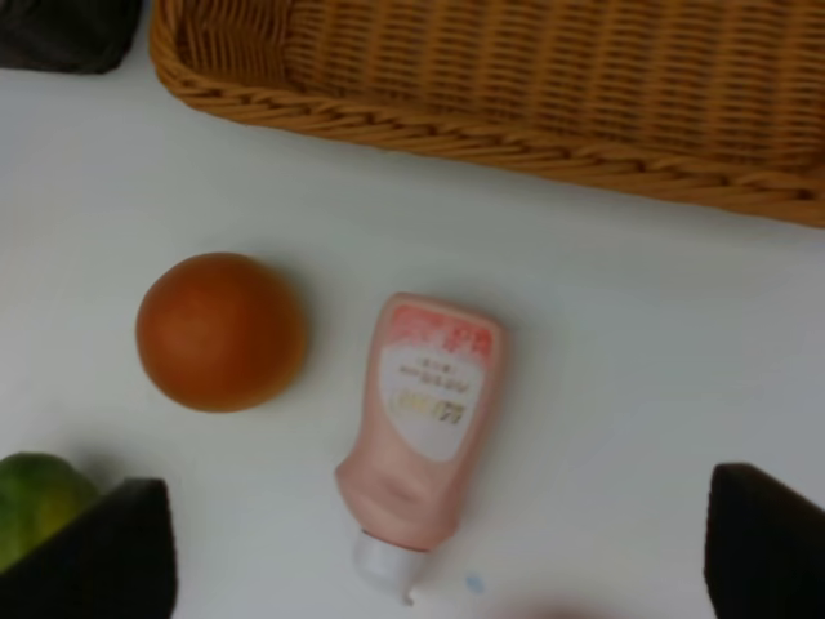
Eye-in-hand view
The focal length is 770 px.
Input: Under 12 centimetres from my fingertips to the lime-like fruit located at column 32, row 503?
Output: No
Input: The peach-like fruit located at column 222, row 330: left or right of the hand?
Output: left
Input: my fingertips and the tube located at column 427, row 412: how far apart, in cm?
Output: 19.0
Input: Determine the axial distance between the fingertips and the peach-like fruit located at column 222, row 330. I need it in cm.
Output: 18.5
